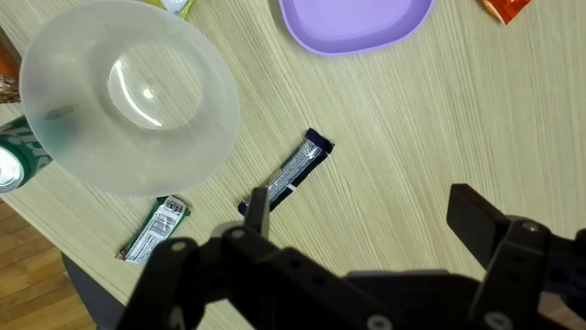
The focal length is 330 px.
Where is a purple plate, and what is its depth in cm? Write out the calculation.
Position in the image: (352, 28)
Edges: (287, 28), (418, 28)
Apparent span = 418 - 287 = 131 px
Real span: about 15.7 cm
Distance = focal length * real span / apparent span = 330 * 15.7 / 131 = 39.5 cm
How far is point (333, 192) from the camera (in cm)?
51.3
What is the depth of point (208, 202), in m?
0.486
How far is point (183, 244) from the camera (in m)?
0.107
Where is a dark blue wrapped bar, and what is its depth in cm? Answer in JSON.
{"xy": [299, 167], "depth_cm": 46.3}
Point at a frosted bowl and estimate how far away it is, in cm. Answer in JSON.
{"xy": [174, 151], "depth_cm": 42.5}
